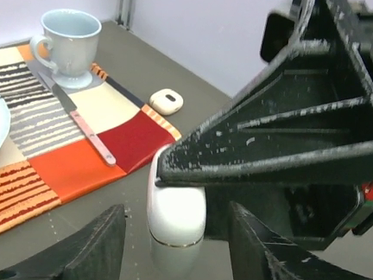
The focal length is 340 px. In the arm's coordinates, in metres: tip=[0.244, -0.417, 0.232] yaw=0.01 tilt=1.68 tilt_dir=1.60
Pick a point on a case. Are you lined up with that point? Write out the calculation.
Case: at (176, 215)
Going straight down, the gripper lands at: (174, 212)
Error right in the image ~ -0.004 m
Error up in the image ~ -0.018 m
Image right, in the arm's axes = (cos(yaw), sin(yaw)) = (cos(0.01), sin(0.01)) = (1.000, 0.010)
Image up, in the arm's axes = (-sin(yaw), cos(yaw)) = (-0.010, 1.000)
Move = error right * image right + error up * image up = -0.004 * (1.000, 0.010) + (-0.018) * (-0.010, 1.000) = (-0.004, -0.018) m
Goal = tip + move = (0.244, -0.417) + (-0.004, -0.018) = (0.240, -0.435) m
Length of the move = sqrt((-0.004)**2 + (-0.018)**2) = 0.018 m
Lined up (within 0.02 m)? 0.018 < 0.02, so yes
